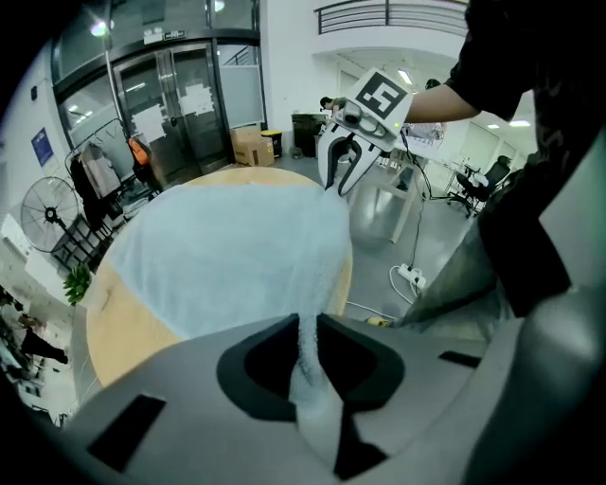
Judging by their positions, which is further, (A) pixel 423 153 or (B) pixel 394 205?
(B) pixel 394 205

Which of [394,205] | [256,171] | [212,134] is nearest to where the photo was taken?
[256,171]

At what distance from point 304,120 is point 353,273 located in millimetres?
2885

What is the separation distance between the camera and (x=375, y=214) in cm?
142.8

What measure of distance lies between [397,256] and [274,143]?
288.3cm

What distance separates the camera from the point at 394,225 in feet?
4.294

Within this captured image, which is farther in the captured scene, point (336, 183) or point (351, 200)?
point (351, 200)

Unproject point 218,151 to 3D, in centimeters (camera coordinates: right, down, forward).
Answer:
(-168.5, -184.1, 226.5)

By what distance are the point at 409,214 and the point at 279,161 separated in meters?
2.430

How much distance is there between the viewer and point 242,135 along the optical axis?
2.055 metres

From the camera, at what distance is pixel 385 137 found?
168 millimetres

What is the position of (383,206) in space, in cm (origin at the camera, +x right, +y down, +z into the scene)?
(95.1, -46.1, 154.5)

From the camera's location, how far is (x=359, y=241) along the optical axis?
1.178 metres

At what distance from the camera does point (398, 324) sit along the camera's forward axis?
563mm

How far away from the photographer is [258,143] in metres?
2.019

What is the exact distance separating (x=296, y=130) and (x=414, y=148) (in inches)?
100.39

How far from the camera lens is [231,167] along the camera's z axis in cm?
245.7

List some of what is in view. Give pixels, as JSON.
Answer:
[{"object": "table", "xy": [124, 323]}]
